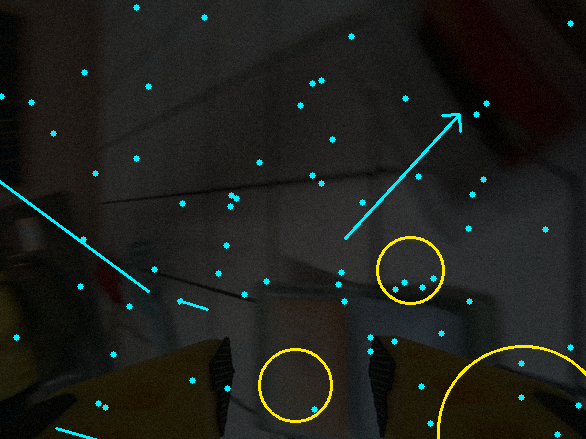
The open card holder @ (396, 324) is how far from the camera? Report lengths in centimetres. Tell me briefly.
The depth of the open card holder @ (396, 324) is 21.1 cm.

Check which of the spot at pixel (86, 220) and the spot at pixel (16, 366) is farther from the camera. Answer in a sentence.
Of the spot at pixel (86, 220) and the spot at pixel (16, 366), the camera is farther from the spot at pixel (86, 220).

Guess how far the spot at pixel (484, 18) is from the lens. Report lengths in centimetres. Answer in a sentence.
In camera coordinates, the spot at pixel (484, 18) has a depth of 17.2 cm.

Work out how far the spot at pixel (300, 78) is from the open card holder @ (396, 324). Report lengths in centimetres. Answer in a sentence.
The 3D distance between the spot at pixel (300, 78) and the open card holder @ (396, 324) comes to 18.6 cm.

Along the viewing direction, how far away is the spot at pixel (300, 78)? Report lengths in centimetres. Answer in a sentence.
The z-distance from the camera to the spot at pixel (300, 78) is 27.0 cm.

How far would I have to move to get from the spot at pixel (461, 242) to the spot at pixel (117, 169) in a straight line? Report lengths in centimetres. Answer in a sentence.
The distance from the spot at pixel (461, 242) to the spot at pixel (117, 169) is 56.6 cm.

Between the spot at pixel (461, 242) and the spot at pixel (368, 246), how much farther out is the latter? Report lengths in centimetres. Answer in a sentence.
Relative to the camera, the spot at pixel (368, 246) is deeper than the spot at pixel (461, 242) by 4.3 cm.

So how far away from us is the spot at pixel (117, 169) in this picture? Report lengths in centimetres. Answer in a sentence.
The spot at pixel (117, 169) has a depth from the camera of 59.5 cm.

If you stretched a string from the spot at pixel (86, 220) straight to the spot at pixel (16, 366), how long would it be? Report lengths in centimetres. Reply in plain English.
Straight-line distance, the spot at pixel (86, 220) to the spot at pixel (16, 366): 63.0 cm.

